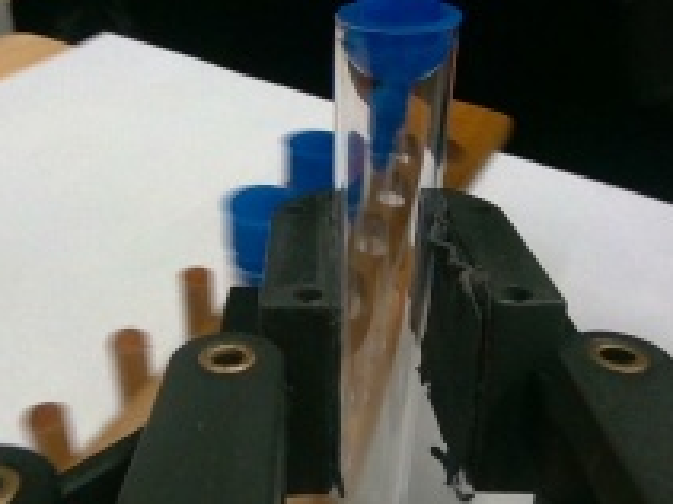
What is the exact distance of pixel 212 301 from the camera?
0.210 metres

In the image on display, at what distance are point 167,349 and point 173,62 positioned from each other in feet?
0.915

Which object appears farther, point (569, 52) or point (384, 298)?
point (569, 52)

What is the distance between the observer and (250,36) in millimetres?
1177

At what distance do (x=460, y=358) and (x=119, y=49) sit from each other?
480 millimetres

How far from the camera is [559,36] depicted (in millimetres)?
808

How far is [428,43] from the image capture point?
0.064 meters

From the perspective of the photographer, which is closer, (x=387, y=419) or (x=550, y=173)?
(x=387, y=419)

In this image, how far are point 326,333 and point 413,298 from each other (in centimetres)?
1.2

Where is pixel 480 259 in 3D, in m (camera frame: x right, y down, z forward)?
(0.017, 0.001, 0.083)

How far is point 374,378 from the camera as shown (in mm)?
90

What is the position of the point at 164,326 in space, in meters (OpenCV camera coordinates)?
(-0.072, 0.031, 0.289)

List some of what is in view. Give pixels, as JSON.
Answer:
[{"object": "clear glass test tube", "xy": [381, 307]}]

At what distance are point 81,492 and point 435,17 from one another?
0.058 meters

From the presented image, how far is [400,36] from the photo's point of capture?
64 mm

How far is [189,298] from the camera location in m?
0.206

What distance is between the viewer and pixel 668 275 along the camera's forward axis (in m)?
0.351

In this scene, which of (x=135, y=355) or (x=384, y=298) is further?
(x=135, y=355)
